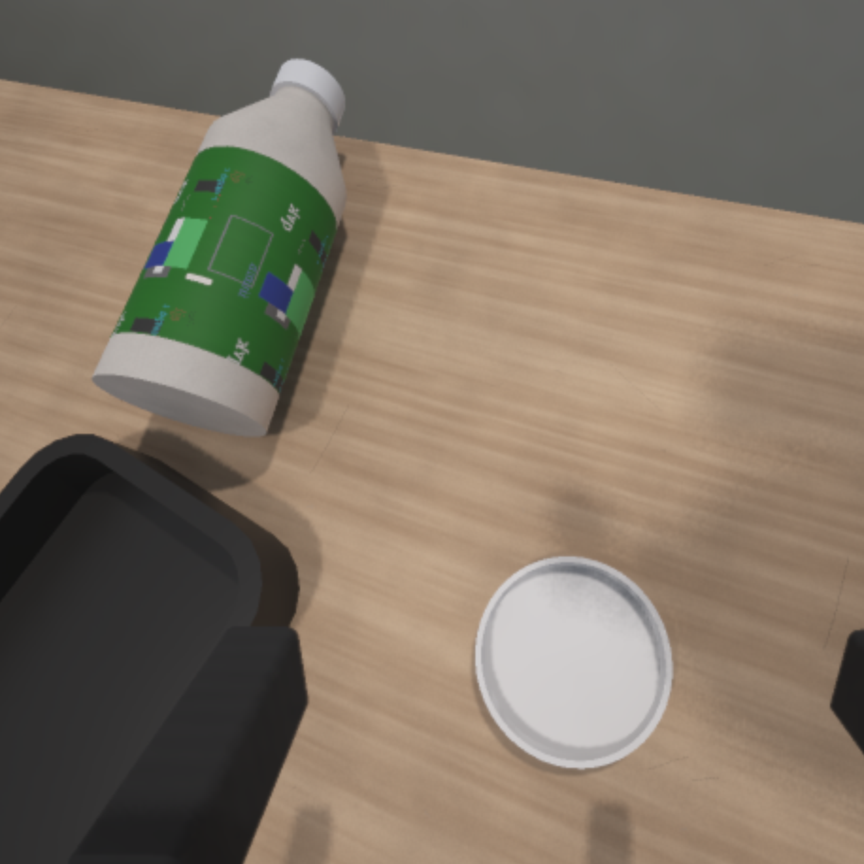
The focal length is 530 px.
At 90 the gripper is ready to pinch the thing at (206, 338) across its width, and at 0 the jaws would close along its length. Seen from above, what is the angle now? 79°
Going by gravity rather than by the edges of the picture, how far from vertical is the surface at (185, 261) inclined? 83°
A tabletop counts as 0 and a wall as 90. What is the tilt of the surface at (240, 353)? 61°
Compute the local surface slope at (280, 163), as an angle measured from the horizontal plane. 39°
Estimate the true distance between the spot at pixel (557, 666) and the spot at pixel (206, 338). 16 centimeters
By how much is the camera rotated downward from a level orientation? 67°
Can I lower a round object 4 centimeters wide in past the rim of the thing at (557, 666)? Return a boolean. True
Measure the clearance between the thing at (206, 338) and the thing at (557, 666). 10 centimeters
